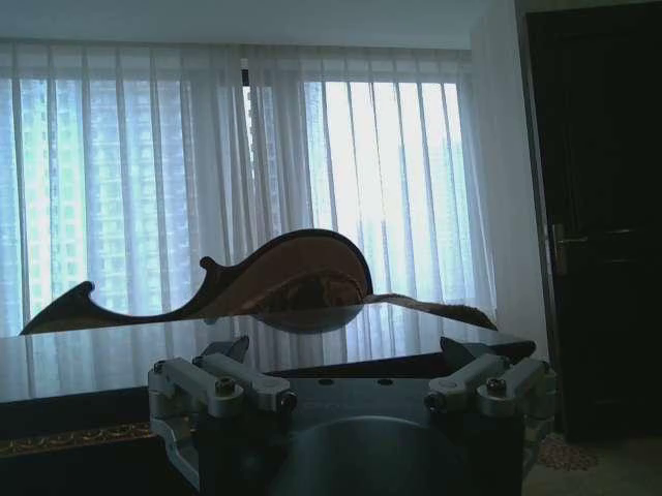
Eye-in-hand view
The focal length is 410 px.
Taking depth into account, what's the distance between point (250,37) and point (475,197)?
They're about 1815 millimeters apart.
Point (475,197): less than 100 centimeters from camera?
no
